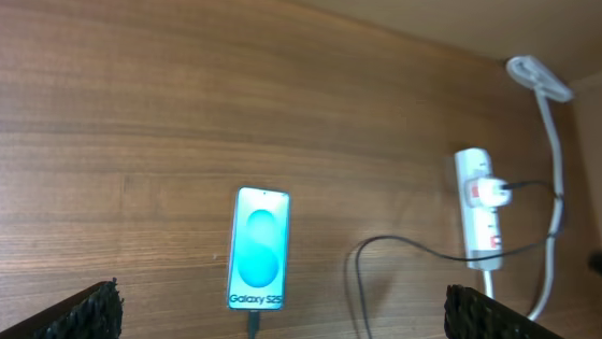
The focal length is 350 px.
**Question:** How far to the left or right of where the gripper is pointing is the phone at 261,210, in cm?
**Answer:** 3.6 centimeters to the left

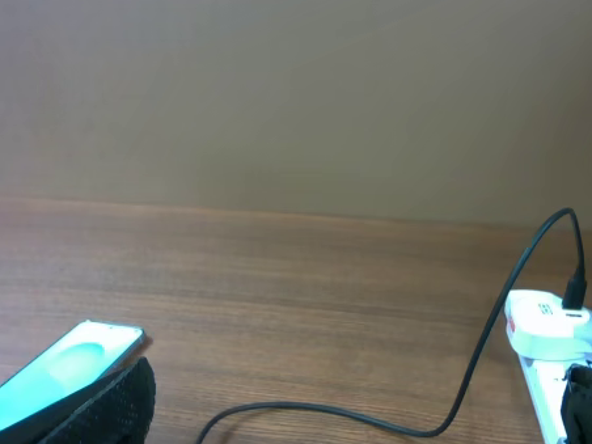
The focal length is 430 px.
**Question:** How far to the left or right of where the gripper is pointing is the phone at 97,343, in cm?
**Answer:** 22.8 centimeters to the left

